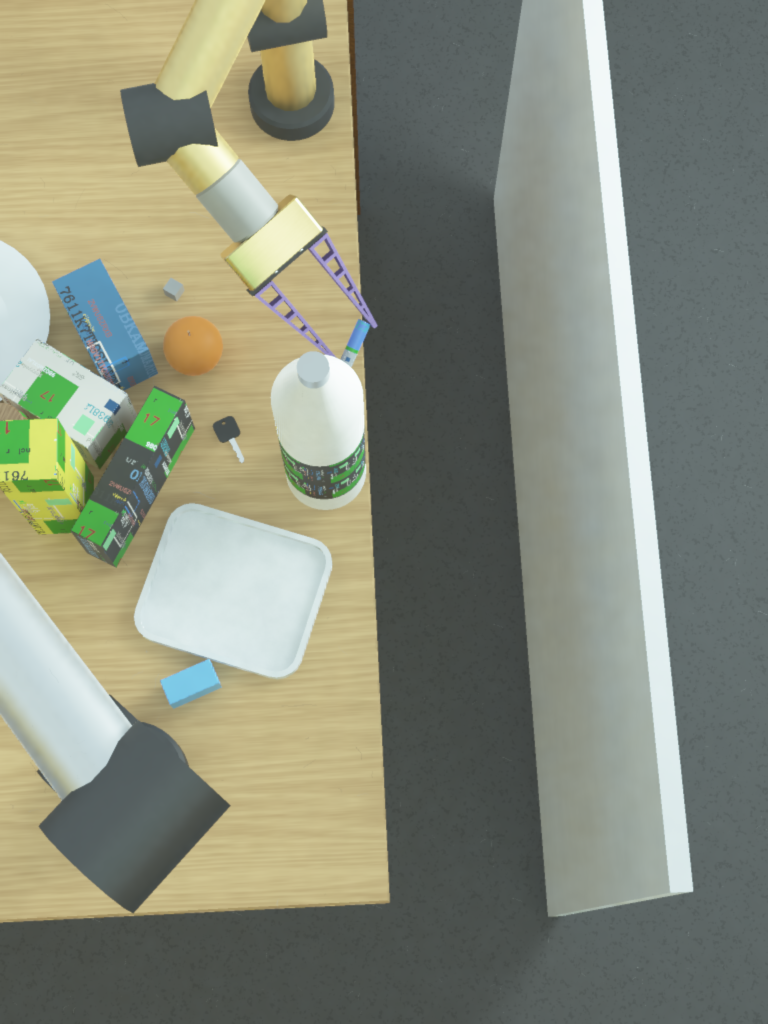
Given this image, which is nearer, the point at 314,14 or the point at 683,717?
the point at 314,14

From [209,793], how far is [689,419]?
1.676 metres

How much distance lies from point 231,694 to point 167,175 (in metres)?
0.617

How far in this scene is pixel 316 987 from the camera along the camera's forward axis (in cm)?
227.7

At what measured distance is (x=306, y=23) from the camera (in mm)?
1579

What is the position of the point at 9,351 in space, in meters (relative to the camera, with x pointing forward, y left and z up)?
(1.690, 0.420, 0.180)

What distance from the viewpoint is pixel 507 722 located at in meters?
2.388

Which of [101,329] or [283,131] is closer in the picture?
[101,329]

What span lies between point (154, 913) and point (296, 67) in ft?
3.013

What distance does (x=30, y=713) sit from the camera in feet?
3.430

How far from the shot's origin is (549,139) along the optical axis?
6.166ft

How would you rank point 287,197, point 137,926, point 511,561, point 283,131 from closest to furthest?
point 287,197 < point 283,131 < point 137,926 < point 511,561

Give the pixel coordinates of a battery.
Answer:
[355, 342]

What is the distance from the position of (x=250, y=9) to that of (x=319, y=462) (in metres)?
0.438

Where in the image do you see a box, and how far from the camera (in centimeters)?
(134, 477), 156.1 centimeters

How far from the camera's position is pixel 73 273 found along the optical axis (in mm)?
1646

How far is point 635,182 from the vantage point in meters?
2.653

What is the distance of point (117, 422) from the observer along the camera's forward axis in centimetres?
162.7

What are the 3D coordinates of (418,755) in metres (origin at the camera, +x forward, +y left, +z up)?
(2.374, -0.054, -0.384)
